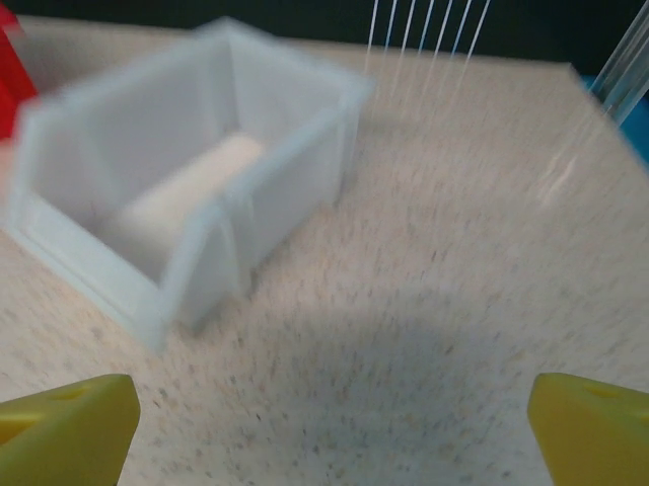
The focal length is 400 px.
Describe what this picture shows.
An empty, whitish plastic bin sits on a speckled, light-coloured surface, with two yellow gripper fingers at the bottom corners.
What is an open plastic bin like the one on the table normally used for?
It is normally used for storing and sorting small items or parts.
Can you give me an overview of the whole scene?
A pale speckled tabletop fills most of the view, with an open translucent white bin on its left side. Yellow gripper fingers poke in from the lower left and lower right corners. Something red shows at the left edge, thin clear strands or rods are near the top, and the background behind the table is dark.
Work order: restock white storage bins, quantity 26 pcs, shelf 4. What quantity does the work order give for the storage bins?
The work order gives a quantity of 26 pcs.
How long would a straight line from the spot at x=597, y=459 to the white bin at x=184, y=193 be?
Roughly 25.5 cm.
